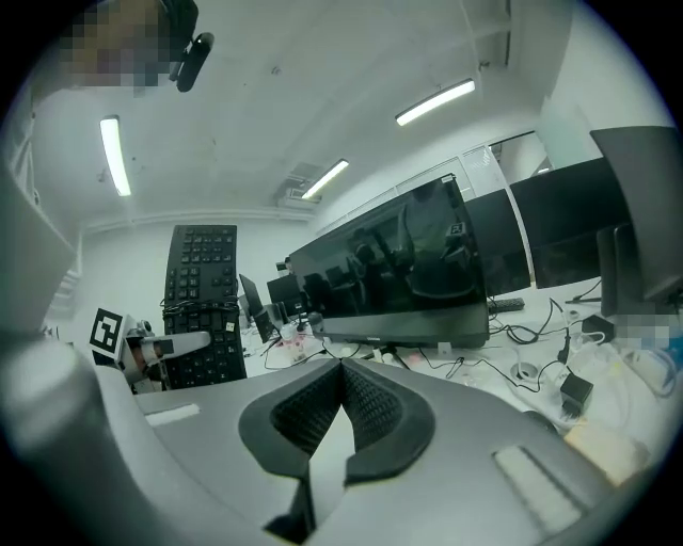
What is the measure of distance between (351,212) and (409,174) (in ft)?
4.70

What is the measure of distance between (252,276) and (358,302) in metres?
3.21

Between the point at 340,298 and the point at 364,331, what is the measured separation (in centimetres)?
13.0

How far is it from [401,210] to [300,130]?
119.03 inches

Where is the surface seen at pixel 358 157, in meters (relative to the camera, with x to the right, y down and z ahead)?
(0.348, -2.548, 2.968)

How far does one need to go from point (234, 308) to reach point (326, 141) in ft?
11.38

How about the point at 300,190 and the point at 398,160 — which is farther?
the point at 300,190

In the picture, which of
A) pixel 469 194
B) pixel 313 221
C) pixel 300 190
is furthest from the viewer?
pixel 313 221

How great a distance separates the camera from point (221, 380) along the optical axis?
0.19m

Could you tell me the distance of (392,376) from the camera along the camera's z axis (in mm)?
76

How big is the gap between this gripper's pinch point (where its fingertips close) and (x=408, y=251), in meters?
0.32

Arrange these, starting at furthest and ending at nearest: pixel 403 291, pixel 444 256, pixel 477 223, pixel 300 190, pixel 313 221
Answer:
pixel 313 221 > pixel 300 190 > pixel 477 223 > pixel 403 291 > pixel 444 256

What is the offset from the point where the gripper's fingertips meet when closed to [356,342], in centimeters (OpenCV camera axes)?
(7.0, 22.1, 52.7)

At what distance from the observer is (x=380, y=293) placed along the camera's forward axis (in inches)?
16.83

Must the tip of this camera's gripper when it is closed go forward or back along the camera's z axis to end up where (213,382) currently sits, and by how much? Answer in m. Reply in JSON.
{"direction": "forward", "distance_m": 0.076}

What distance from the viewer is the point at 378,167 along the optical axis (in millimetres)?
2778

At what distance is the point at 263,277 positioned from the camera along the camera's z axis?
10.618 feet

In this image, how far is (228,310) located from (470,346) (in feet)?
1.97

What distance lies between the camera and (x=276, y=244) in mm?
3640

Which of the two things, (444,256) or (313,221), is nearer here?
(444,256)

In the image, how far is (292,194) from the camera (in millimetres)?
3339

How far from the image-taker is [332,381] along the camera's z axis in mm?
90

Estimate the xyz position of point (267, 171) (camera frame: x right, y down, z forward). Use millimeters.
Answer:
(-1490, -2114, 2722)

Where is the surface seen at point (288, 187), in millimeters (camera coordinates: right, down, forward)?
(-1257, -2120, 3428)

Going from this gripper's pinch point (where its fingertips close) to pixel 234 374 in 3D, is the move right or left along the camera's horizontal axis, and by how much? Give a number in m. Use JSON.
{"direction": "left", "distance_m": 0.162}

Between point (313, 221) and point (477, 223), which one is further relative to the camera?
point (313, 221)

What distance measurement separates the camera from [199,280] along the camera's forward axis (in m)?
0.22
